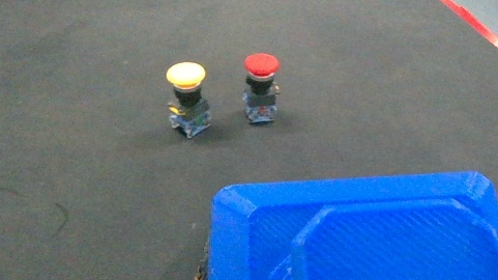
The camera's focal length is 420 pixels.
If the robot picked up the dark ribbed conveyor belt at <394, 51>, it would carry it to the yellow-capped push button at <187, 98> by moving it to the left in the frame.
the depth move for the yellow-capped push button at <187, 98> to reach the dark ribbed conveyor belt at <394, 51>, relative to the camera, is farther
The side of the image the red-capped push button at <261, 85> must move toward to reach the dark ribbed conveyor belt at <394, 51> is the right.
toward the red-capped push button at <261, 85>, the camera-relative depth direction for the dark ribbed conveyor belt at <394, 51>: closer
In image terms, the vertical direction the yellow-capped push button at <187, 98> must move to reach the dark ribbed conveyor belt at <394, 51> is up.
